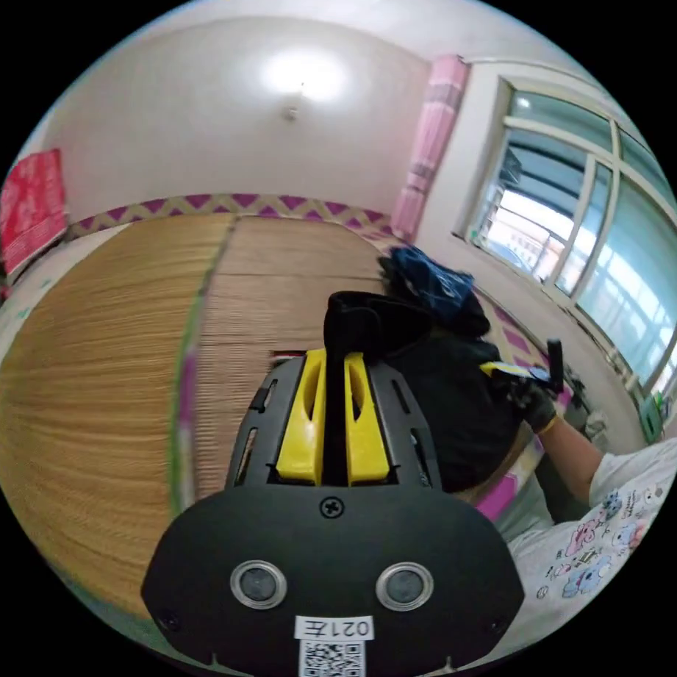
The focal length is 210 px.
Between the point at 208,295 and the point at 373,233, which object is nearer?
the point at 208,295

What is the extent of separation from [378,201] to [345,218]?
37.4cm

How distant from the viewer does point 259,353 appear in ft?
1.269

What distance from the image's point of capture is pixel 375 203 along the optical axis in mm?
1763

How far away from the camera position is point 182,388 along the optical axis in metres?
0.281

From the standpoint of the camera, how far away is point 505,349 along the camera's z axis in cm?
69.7

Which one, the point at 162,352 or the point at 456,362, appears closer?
the point at 162,352

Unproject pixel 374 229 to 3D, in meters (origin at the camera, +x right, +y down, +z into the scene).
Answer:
(0.363, -1.109, 1.936)

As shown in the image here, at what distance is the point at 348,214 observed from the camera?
5.801 feet

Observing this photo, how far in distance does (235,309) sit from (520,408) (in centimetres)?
76.2

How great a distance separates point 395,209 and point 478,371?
1821 mm

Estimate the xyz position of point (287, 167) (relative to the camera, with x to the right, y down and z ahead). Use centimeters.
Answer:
(-41.3, -138.7, 132.0)

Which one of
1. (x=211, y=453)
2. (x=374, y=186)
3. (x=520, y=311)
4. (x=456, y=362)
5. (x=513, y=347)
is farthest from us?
(x=374, y=186)

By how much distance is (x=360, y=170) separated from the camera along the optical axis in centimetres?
149.2

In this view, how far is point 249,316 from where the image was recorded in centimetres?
46.3

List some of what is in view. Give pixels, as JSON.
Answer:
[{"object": "woven mat", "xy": [92, 372]}]

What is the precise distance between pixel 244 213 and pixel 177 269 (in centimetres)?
121.1

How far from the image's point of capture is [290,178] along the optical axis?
1398 mm
